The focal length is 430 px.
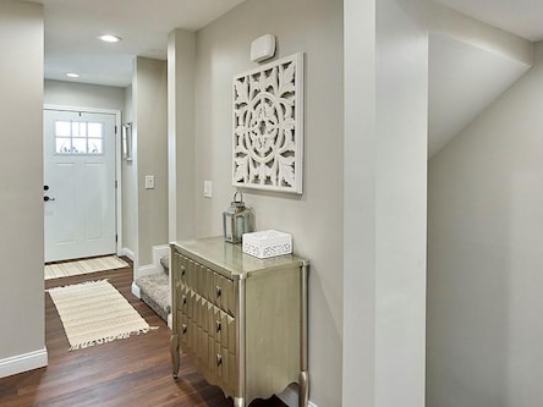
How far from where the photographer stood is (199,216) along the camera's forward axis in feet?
11.4

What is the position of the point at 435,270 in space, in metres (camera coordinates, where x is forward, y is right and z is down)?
(2.56, 1.01, 0.41)

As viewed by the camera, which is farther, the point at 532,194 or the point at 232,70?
the point at 232,70

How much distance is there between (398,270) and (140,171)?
365 centimetres

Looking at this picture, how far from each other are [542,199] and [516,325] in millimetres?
687

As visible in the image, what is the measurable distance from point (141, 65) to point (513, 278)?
12.6 feet

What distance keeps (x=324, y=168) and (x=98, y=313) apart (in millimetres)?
2832

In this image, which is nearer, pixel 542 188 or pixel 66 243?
pixel 542 188

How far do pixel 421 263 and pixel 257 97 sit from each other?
144 centimetres

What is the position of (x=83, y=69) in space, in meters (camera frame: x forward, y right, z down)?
(5.01, -2.01, -1.44)

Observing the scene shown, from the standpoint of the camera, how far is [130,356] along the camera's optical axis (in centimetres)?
312

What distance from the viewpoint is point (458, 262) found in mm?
2453

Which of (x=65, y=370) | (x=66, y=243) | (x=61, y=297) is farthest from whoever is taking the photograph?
(x=66, y=243)

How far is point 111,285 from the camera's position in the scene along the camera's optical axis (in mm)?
4827

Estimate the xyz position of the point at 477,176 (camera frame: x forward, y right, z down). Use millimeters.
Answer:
(2311, 1140, -149)

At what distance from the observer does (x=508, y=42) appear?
1.90 m

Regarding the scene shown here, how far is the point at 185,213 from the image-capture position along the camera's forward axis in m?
3.49

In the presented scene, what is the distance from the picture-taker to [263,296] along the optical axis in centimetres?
209

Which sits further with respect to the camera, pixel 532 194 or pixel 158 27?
pixel 158 27

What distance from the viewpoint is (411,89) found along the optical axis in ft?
5.17

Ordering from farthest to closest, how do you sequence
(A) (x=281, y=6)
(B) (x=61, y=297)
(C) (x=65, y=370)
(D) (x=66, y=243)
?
1. (D) (x=66, y=243)
2. (B) (x=61, y=297)
3. (C) (x=65, y=370)
4. (A) (x=281, y=6)

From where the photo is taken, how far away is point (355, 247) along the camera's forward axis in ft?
5.25

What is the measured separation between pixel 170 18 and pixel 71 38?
1108 millimetres
